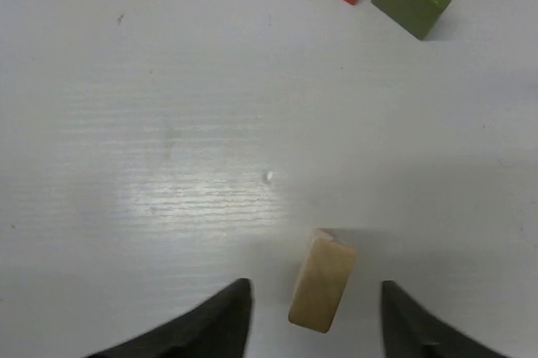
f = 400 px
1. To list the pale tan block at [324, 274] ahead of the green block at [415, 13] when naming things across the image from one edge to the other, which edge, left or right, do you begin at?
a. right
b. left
b
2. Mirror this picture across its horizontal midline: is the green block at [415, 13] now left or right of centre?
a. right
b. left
a
